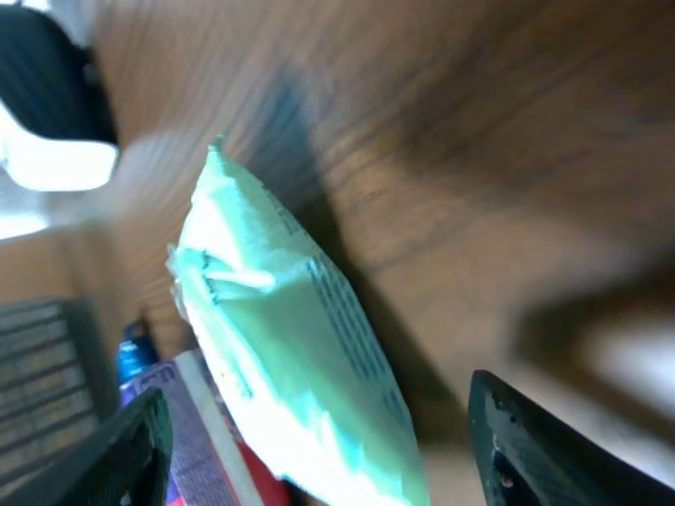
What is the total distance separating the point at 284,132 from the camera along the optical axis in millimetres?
146

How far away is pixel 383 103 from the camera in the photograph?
4.38 inches

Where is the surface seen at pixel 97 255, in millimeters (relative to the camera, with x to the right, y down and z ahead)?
(-263, 2, 482)

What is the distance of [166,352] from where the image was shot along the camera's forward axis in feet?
1.140

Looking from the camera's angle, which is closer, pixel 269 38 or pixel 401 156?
pixel 401 156

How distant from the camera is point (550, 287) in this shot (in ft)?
0.299

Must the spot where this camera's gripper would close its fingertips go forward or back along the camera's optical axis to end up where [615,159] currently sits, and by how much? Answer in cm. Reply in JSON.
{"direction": "back", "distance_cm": 1.8}

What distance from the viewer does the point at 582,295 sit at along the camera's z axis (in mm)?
87

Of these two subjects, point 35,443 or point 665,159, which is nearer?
point 665,159

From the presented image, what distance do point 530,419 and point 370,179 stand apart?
6.9 cm

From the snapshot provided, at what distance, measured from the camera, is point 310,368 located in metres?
0.120

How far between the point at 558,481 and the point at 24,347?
0.695 m

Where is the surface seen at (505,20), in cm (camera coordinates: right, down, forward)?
(3.0, -4.2, 8.4)

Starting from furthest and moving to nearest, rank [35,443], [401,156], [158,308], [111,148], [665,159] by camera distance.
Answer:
[35,443] → [158,308] → [111,148] → [401,156] → [665,159]

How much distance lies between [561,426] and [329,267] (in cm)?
7.6

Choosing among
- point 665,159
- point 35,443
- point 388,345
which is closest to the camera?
point 665,159

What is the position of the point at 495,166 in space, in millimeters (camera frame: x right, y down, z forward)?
(31, -17, 93)

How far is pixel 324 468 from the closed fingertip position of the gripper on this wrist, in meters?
0.036

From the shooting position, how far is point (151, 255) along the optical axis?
0.312m

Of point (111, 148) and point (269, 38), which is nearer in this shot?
point (269, 38)

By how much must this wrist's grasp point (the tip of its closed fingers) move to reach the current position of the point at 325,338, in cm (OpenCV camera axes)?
(0.3, -1.1, 3.0)

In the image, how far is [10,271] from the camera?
85.9 cm

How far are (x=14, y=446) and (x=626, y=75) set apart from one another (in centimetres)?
71.5

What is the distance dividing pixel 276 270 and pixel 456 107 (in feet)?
0.203

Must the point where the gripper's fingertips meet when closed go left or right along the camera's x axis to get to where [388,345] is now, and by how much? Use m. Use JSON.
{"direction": "right", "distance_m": 0.021}

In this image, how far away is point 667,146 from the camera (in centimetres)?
7.1

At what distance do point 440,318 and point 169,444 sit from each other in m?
0.069
